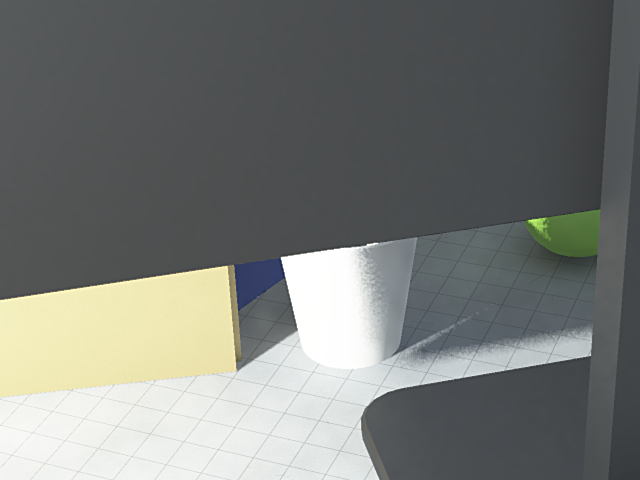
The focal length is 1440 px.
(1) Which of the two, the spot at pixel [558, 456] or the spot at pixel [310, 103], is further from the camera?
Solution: spot at pixel [558, 456]
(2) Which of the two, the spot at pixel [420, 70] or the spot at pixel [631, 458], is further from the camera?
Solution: spot at pixel [631, 458]
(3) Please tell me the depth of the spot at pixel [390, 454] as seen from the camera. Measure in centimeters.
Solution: 65
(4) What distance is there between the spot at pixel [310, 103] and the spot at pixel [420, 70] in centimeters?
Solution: 4
